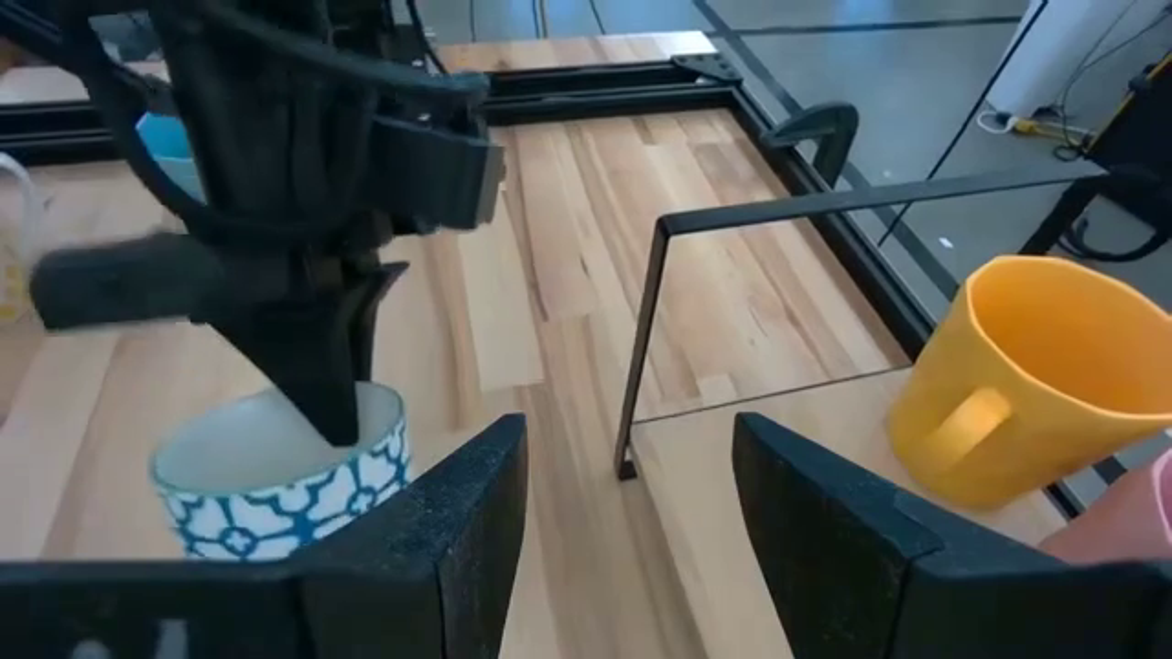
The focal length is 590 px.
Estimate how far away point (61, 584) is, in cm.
3.4
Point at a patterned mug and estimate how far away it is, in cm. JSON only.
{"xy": [242, 456], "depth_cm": 21.8}
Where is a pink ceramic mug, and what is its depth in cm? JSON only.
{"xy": [1121, 531], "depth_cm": 20.1}
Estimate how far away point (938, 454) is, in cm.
23.6
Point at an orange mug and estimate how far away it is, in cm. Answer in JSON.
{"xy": [998, 394], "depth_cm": 23.3}
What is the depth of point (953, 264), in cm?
181.1
